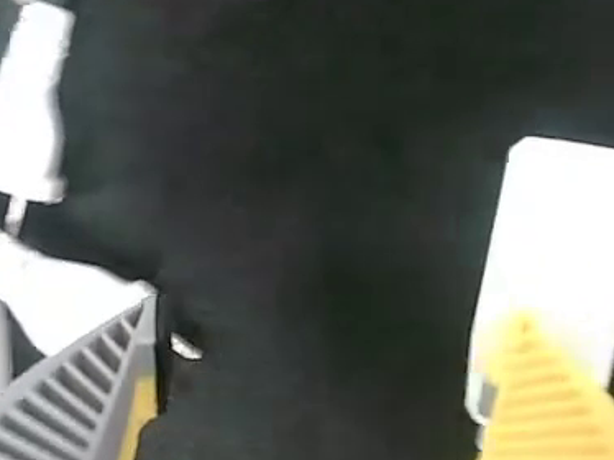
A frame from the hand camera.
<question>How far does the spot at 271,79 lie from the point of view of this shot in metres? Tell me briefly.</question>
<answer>Somewhere near 0.151 m.</answer>
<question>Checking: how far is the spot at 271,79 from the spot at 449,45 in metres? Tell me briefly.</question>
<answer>About 0.035 m.</answer>
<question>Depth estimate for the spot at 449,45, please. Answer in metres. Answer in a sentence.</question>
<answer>It's 0.150 m away.</answer>
